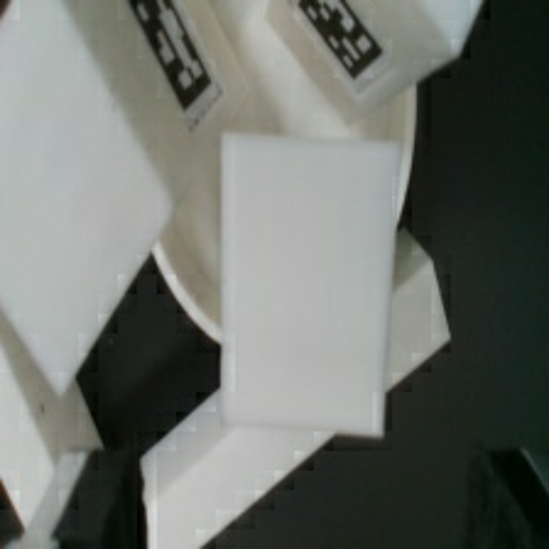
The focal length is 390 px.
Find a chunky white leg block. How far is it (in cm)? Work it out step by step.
Position in the image: (307, 236)
Edges: (223, 281), (387, 289)
Apparent size = sqrt((387 - 223)^2 + (289 - 281)^2) = 164 px
Physical size ≈ 3.3 cm
Depth = focal length * physical size / apparent size = 390 * 3.3 / 164 = 7.8 cm
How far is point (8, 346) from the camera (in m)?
0.15
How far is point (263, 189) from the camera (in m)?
0.07
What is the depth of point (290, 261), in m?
0.08
